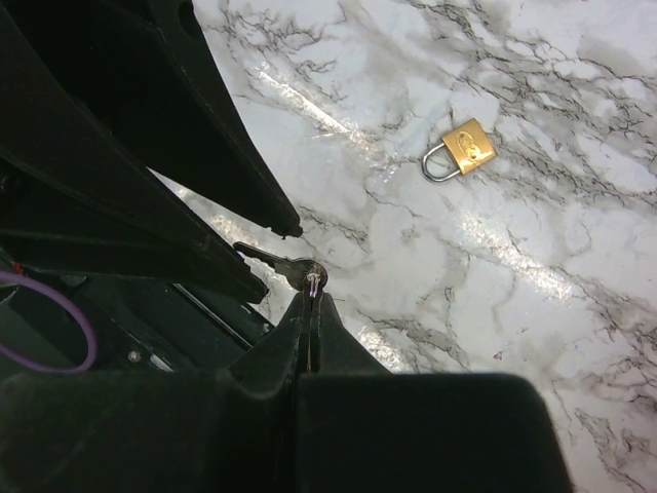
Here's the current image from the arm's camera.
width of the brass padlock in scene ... 3.6 centimetres
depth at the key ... 14.4 centimetres
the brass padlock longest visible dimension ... 5.7 centimetres
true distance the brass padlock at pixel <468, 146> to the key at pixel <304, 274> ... 24.0 centimetres
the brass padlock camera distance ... 32.8 centimetres
